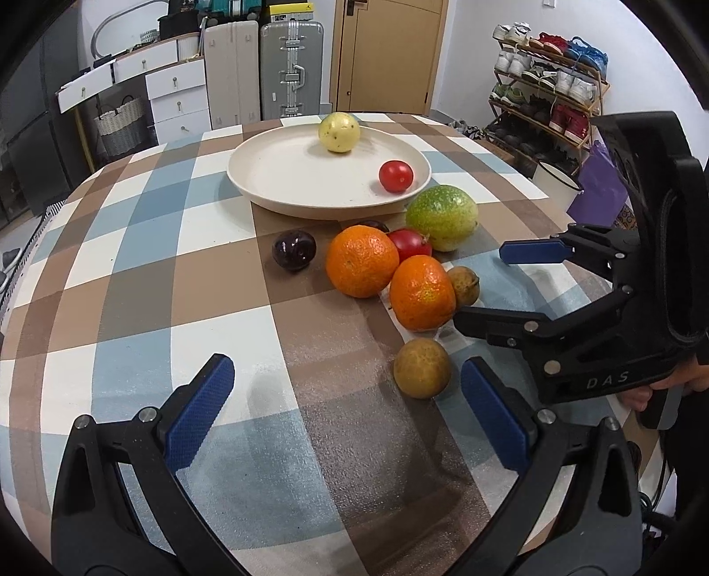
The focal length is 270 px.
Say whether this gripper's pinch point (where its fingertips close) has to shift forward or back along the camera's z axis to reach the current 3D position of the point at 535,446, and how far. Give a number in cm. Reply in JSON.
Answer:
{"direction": "back", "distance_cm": 7.3}

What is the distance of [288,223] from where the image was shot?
272 mm

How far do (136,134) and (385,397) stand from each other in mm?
2328

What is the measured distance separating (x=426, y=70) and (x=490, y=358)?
3.093m

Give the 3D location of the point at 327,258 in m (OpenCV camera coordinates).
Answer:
(-0.014, -0.015, 0.203)

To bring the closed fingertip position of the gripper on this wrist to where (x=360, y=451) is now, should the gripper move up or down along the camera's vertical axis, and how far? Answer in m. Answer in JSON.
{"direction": "down", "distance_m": 0.068}

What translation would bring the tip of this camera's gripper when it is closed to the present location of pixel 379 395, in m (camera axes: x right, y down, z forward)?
(0.021, 0.040, 0.032)

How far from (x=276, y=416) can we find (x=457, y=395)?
0.120 m

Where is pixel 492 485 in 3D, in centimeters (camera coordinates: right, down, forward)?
(9.5, 13.4, 11.9)

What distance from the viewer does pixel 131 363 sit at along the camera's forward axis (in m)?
0.155

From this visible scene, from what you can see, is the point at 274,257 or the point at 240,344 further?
the point at 274,257

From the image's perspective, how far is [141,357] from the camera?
16.0cm

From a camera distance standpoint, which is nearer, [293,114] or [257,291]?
[257,291]

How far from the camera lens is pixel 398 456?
137 mm

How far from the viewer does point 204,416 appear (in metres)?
0.082

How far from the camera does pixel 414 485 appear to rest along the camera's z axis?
124mm

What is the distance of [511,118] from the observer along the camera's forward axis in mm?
1595

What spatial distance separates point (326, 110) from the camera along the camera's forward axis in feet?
7.645

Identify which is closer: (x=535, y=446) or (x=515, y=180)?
(x=535, y=446)

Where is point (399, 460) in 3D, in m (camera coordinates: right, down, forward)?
(0.031, 0.109, 0.135)

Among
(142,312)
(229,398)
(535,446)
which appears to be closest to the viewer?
(535,446)

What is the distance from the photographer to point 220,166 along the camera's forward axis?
13.97 inches

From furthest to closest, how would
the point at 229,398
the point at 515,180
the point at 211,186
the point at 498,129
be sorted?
the point at 498,129 > the point at 515,180 > the point at 211,186 > the point at 229,398

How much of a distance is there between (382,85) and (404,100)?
1.035 feet

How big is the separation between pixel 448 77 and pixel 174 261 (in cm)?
315.1

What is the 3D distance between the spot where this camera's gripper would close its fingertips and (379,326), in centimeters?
7.3

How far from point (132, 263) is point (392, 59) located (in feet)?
9.417
